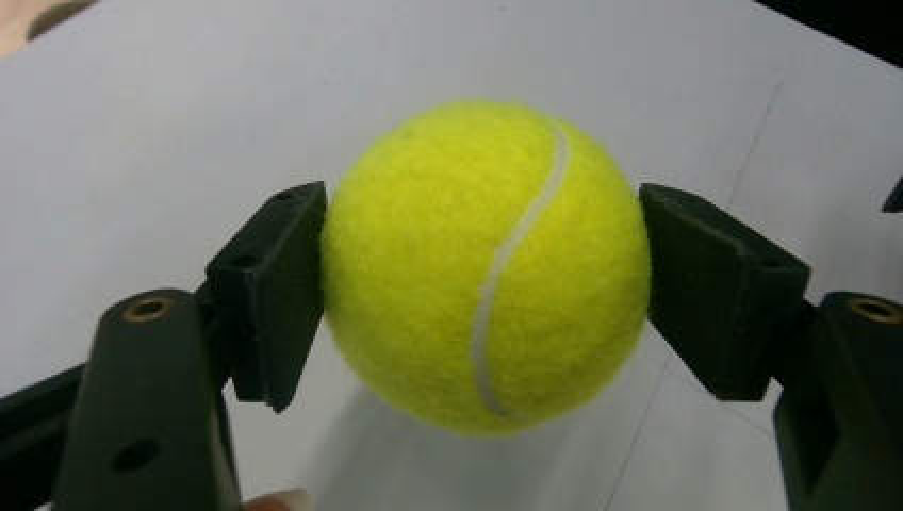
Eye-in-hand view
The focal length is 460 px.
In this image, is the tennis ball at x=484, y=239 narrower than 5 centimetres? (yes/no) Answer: No
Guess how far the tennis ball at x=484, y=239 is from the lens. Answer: 8 centimetres
